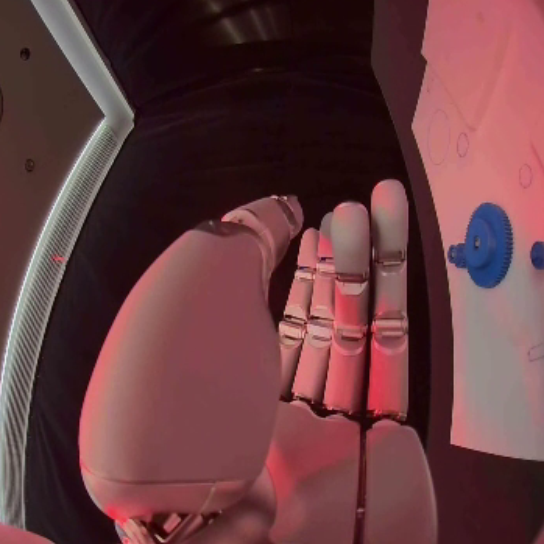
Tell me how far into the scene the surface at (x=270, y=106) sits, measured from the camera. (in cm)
Approximately 98.2 cm.
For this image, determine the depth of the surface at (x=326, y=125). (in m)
I'd estimate 0.862 m.
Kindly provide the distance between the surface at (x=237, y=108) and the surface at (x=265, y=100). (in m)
Close to 0.162 m.
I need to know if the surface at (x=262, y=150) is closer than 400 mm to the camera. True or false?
False
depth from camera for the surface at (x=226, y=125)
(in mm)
About 1020 mm from the camera.
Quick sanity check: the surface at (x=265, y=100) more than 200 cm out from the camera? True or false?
False
